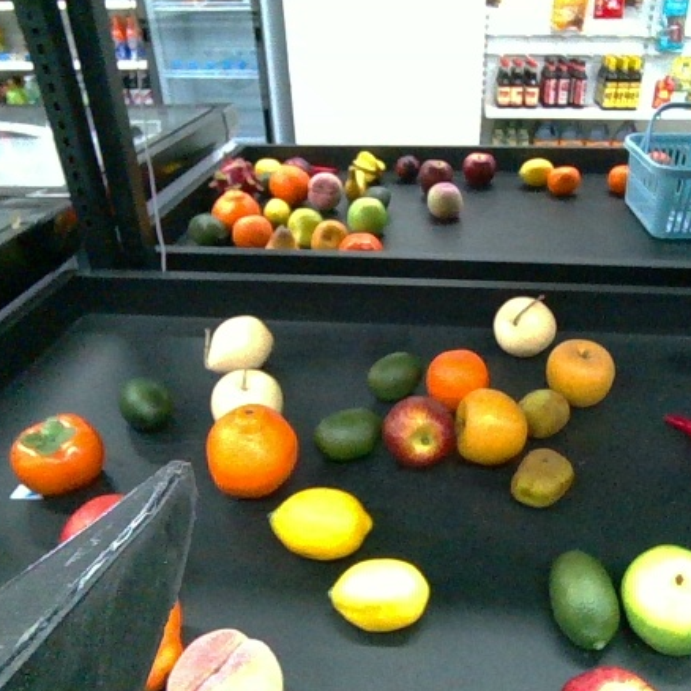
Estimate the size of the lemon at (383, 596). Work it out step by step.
True span ≈ 7.3 cm
Edges: (351, 564), (413, 626)
Span in the image = √((413 − 351)² + (626 − 564)²) = 88 px
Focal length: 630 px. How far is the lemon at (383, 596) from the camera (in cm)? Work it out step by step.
Distance = focal length × true span / span in the image = 630 × 7.3 / 88 = 52.3 cm
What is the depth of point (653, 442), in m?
0.743
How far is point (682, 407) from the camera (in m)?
0.800
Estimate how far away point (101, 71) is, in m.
0.882
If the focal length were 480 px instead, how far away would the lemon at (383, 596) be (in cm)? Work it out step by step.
Distance = focal length × true span / span in the image = 480 × 7.3 / 88 = 39.8 cm
